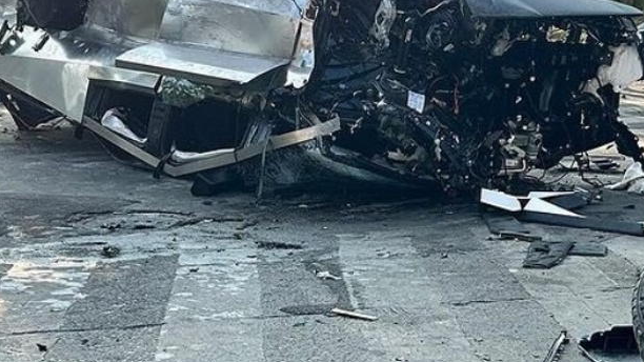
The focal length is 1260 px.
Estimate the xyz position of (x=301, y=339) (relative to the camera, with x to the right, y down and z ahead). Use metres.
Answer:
(-0.09, 0.71, 5.70)

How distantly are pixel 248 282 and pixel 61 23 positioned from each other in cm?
480

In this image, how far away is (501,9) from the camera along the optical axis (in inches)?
324

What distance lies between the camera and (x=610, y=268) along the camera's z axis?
691 cm

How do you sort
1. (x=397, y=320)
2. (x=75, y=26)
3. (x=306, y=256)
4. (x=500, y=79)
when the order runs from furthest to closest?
(x=75, y=26)
(x=500, y=79)
(x=306, y=256)
(x=397, y=320)

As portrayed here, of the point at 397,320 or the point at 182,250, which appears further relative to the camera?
the point at 182,250

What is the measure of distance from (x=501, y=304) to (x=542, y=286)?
43 centimetres

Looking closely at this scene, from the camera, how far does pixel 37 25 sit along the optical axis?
10.9 meters

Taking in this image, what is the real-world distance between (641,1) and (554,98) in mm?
15719

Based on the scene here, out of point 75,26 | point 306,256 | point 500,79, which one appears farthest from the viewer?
point 75,26

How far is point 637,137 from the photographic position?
1084 cm

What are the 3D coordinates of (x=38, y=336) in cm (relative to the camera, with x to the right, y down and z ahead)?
(-128, 70, 580)

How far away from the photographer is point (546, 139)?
9.22m

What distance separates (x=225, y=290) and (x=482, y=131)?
2842 mm

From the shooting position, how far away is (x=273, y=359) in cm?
540

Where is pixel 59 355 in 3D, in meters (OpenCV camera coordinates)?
(-1.13, 0.75, 5.51)

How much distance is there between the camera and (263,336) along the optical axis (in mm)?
5750

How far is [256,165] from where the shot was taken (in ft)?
29.4

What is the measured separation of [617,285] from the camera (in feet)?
21.5

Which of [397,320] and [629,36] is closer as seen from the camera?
[397,320]

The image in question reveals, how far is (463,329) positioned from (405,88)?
2.87 m

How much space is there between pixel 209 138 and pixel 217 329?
12.3 feet
